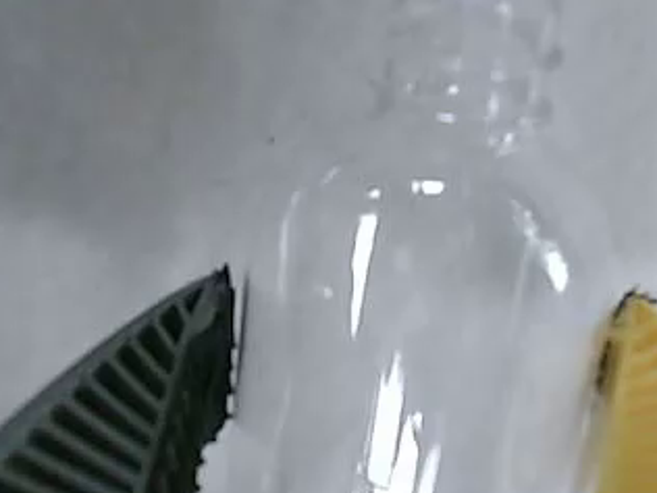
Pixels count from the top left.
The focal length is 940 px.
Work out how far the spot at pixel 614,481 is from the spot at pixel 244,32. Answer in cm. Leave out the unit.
6.8
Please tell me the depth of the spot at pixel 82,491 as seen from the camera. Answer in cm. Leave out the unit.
9.3
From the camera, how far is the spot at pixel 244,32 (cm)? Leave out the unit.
11.9
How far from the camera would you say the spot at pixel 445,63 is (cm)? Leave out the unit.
12.1
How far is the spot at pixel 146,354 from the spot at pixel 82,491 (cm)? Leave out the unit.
2.1
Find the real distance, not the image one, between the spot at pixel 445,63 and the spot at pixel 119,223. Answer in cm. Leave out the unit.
4.9
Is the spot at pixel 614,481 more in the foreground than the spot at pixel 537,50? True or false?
true
